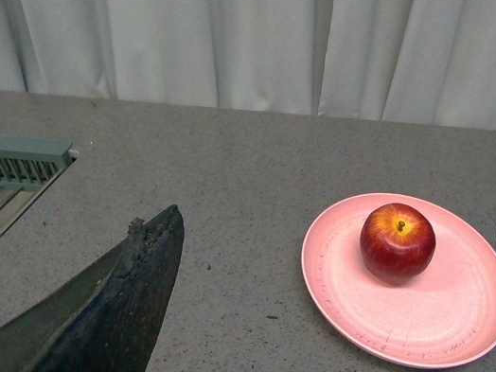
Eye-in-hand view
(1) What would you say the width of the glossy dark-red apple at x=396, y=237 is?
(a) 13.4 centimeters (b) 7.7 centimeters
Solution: b
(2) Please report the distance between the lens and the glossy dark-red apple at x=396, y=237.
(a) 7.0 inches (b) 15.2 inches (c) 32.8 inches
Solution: b
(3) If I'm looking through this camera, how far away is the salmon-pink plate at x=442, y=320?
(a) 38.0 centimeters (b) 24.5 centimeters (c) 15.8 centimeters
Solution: a
